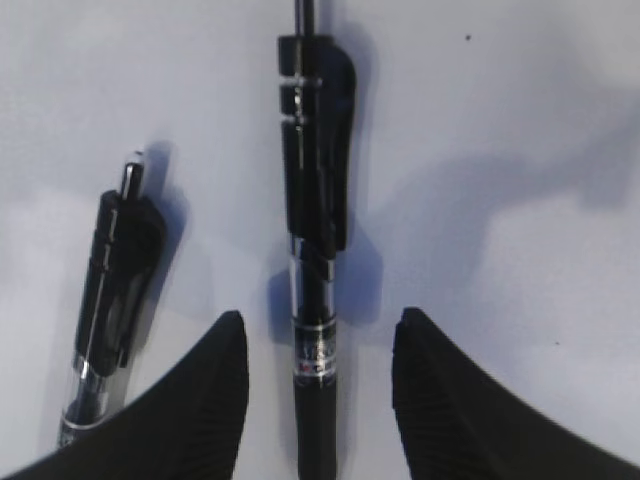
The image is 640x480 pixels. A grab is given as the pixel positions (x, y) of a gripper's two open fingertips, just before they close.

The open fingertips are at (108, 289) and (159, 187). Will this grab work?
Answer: No

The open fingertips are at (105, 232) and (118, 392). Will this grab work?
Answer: No

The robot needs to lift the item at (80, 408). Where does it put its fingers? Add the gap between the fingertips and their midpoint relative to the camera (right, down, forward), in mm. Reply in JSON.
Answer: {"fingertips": [[23, 271], [195, 361]], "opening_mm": 49, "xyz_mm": [-55, 26, 130]}

